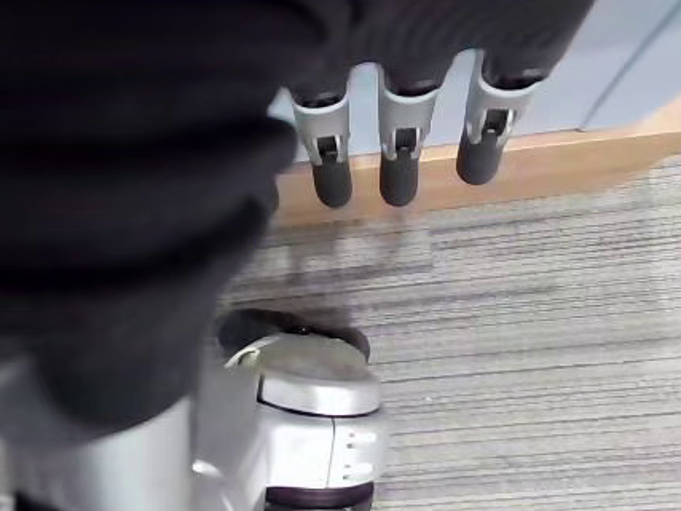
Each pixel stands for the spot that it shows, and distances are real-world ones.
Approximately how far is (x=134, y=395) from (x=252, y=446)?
0.528ft

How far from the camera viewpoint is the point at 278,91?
0.224 ft

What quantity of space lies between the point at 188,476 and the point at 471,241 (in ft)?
1.901

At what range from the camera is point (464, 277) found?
2.100 feet

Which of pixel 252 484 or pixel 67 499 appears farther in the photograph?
pixel 252 484

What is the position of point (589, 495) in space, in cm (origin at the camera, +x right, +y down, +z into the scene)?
(28.7, 27.8, 59.6)

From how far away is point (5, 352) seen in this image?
0.201ft

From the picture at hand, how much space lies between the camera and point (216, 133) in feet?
0.199

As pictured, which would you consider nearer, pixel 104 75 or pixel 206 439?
pixel 104 75

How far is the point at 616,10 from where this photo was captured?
0.251 metres

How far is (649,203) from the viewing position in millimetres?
640

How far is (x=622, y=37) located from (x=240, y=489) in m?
0.298

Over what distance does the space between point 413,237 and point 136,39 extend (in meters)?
0.612

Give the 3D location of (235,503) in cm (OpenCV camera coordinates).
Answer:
(-3.6, 8.6, 17.3)

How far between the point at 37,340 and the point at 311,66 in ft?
0.167

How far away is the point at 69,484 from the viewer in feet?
0.269

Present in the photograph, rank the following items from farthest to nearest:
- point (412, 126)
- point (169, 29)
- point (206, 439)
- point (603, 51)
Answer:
point (603, 51), point (206, 439), point (412, 126), point (169, 29)

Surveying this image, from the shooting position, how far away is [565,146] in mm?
464

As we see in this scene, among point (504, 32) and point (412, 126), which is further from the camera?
point (412, 126)

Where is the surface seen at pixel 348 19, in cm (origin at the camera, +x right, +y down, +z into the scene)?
(0.1, -3.2, 7.0)

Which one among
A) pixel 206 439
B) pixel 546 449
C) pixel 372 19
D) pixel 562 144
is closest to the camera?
pixel 372 19

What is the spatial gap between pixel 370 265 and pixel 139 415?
571 mm

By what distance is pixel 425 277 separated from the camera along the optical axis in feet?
2.108
